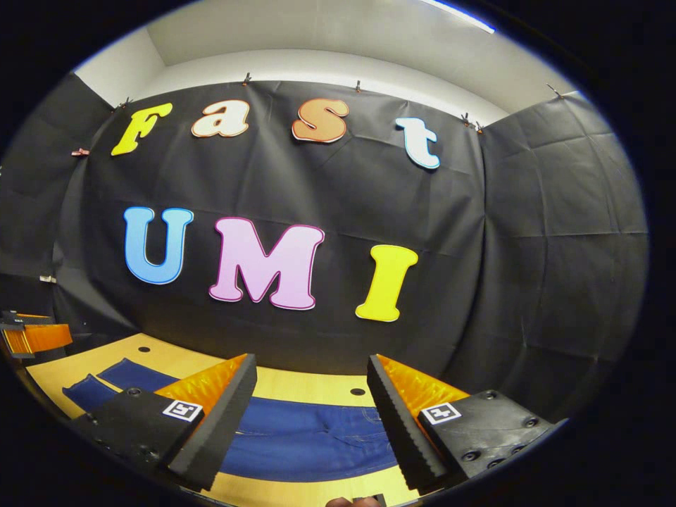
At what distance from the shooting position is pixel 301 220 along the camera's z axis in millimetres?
687

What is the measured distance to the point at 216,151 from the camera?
0.626 m

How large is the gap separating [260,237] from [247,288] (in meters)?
0.195

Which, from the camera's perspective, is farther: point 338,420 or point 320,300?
point 320,300

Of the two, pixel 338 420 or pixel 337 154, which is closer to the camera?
pixel 338 420

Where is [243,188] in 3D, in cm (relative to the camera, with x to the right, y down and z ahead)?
(-29.6, -24.2, 65.4)

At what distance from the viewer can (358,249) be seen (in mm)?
721

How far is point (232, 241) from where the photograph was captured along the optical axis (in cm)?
66.3

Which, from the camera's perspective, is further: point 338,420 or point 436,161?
point 436,161

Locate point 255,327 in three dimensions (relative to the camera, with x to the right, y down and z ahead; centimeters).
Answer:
(-28.3, 29.3, 71.1)

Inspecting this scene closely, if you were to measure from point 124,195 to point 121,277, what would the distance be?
0.379m

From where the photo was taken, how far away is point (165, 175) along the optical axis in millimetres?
594

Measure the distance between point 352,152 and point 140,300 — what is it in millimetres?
1025

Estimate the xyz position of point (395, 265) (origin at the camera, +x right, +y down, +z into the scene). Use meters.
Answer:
(0.192, 0.043, 0.735)

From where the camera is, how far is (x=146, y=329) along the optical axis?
642 mm

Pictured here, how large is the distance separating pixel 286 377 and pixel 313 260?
513 mm

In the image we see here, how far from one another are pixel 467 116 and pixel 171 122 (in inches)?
50.69

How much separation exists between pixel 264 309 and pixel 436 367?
787 millimetres

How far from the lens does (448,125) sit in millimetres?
733

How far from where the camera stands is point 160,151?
57.5cm

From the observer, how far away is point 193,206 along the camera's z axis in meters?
0.632
